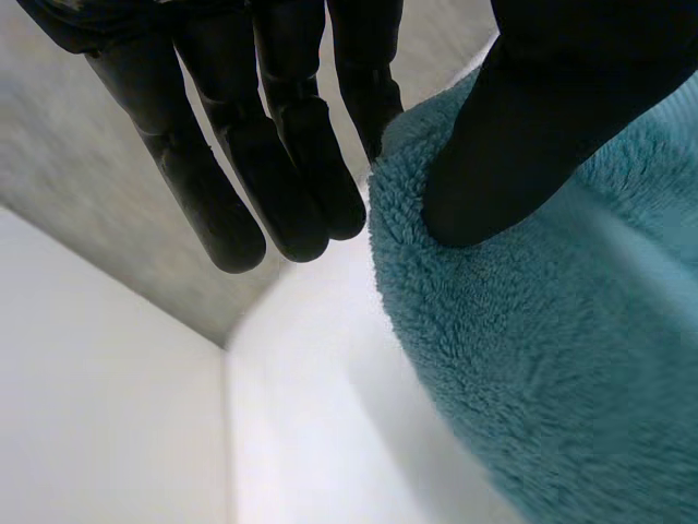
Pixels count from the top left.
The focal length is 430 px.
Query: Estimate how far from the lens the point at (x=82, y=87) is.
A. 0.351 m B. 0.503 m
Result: B.
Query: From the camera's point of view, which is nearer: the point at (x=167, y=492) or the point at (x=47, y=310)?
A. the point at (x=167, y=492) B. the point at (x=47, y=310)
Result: A.
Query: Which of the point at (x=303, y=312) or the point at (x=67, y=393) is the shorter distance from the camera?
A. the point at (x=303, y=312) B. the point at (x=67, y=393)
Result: B.
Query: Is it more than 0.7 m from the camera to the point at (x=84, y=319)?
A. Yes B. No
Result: B.
